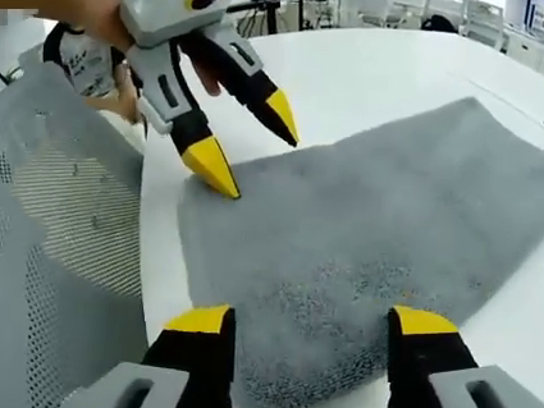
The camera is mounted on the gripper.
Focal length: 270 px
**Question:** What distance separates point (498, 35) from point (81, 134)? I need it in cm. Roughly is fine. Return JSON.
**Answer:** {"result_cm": 315}

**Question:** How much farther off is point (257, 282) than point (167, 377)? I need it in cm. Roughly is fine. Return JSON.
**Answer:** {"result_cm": 10}

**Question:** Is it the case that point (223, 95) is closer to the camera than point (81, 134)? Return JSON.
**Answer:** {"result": false}

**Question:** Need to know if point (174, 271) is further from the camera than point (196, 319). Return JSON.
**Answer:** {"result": true}

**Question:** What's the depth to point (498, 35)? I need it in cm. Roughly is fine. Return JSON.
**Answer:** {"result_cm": 154}

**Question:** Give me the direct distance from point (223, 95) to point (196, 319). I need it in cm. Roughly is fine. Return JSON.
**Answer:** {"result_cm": 37}

